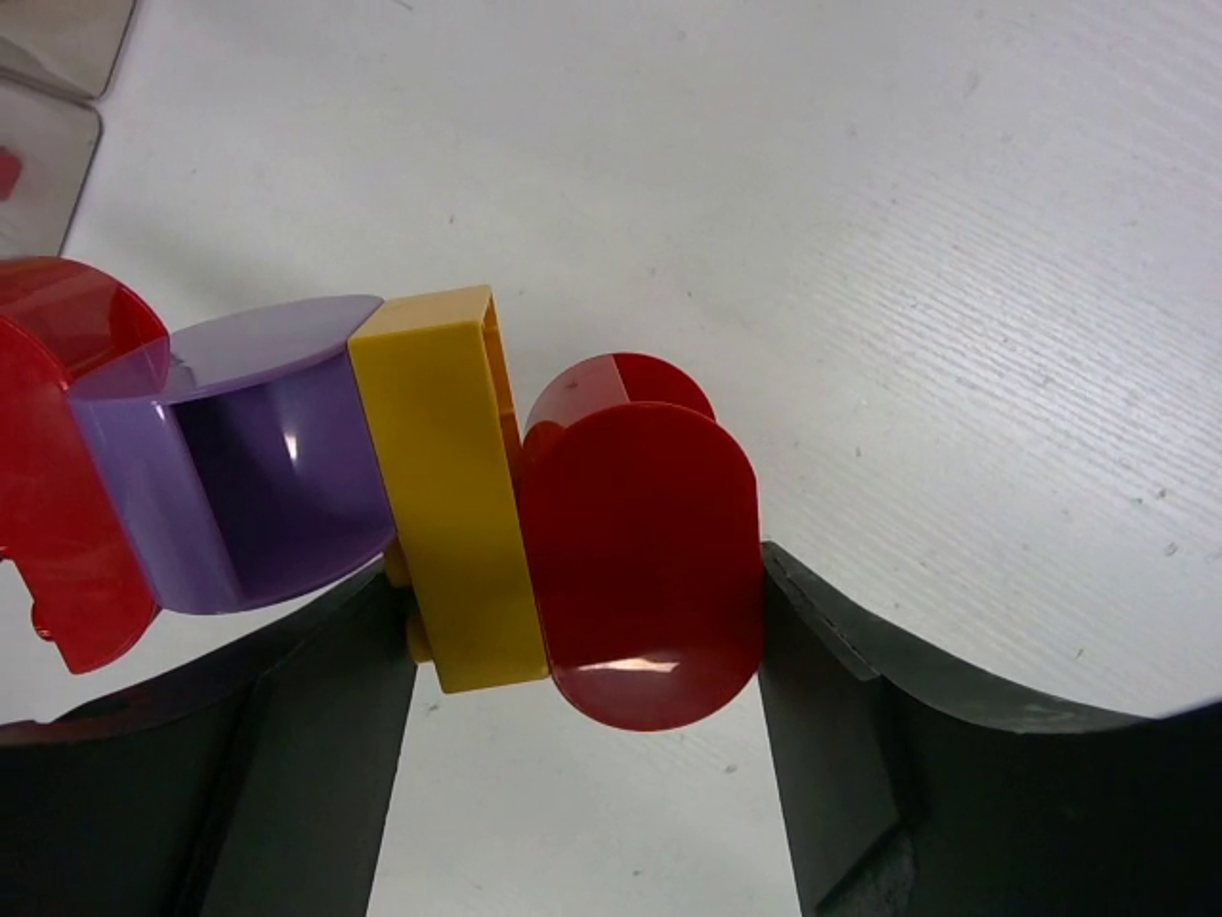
Tell me the distance from the viewpoint to the yellow slab at pixel (x=449, y=497).
Options: 5 centimeters | 11 centimeters
Answer:
11 centimeters
Any idea how wide the yellow slab at pixel (x=449, y=497) is in centimeters? No need to be exact.
Answer:
2 centimeters
From the camera, how far is the red end brick at pixel (x=640, y=554)?
Options: 3 centimeters | 8 centimeters | 5 centimeters | 12 centimeters
Answer:
12 centimeters
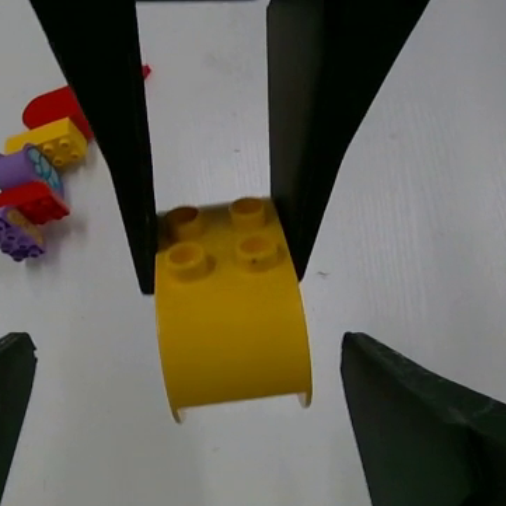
Tell me the distance from the viewpoint to the brick at pixel (x=231, y=309).
Options: 23 centimeters | 12 centimeters
Answer:
12 centimeters
Any idea how wide the brick at pixel (x=231, y=309) is?
Options: 3 centimeters | 7 centimeters
Answer:
3 centimeters
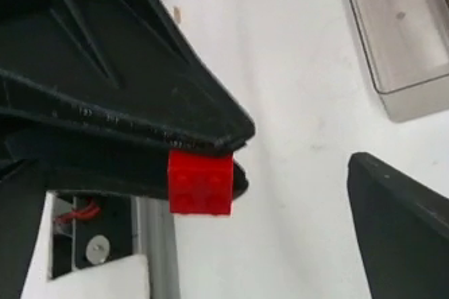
Tell me the distance from the viewpoint to the small red plastic brick at pixel (x=200, y=182).
Options: 5 centimeters | 9 centimeters | 13 centimeters
Answer:
13 centimeters
